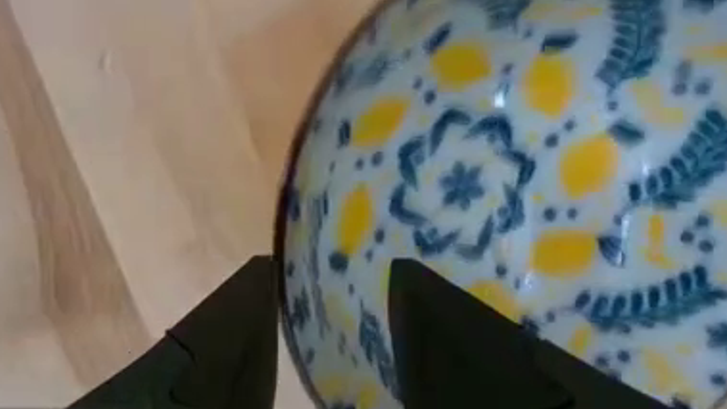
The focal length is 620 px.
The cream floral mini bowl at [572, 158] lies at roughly 17.1 centimeters from the camera.
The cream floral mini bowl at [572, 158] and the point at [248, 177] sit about 8.6 centimeters from each other.
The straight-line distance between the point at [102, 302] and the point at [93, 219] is 2.2 centimeters.
